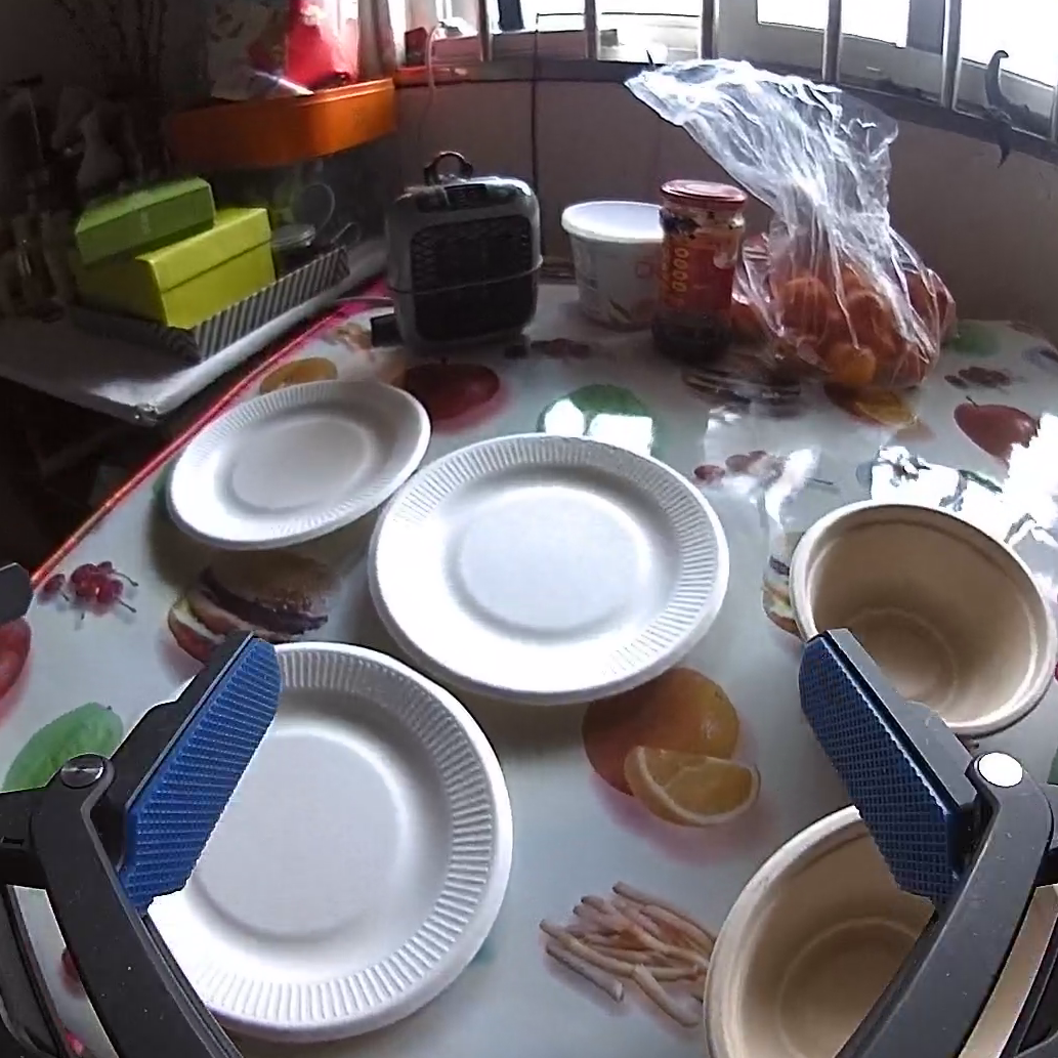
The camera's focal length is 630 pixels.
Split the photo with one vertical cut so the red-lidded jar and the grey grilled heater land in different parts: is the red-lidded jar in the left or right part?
Right.

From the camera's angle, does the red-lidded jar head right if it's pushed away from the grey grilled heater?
Yes.

